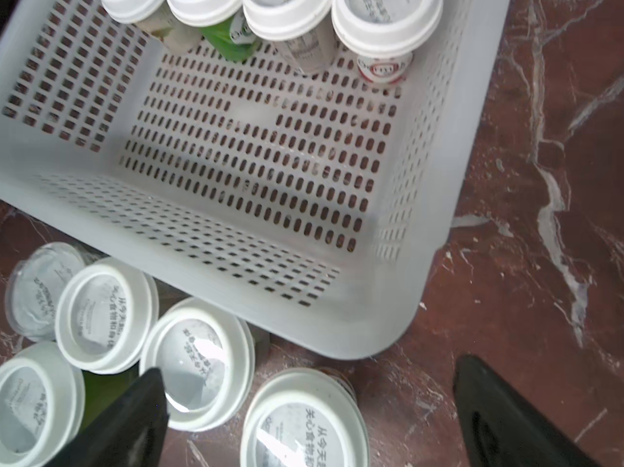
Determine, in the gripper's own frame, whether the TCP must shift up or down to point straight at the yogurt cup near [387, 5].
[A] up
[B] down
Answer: [A] up
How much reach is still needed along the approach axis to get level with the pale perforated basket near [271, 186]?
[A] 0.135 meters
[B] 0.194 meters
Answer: [B] 0.194 meters
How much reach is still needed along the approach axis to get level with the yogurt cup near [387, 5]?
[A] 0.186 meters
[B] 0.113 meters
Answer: [A] 0.186 meters
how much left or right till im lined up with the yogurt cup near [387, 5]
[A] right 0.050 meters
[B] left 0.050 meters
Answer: [A] right 0.050 meters
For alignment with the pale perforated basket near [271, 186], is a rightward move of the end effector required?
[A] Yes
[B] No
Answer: [B] No
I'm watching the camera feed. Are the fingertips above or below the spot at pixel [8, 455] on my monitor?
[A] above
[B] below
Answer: [A] above
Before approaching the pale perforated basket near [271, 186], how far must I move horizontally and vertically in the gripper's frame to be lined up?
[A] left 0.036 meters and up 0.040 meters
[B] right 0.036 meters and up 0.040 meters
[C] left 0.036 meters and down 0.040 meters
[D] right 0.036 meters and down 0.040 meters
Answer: [C] left 0.036 meters and down 0.040 meters
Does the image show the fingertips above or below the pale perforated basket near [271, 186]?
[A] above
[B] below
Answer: [B] below
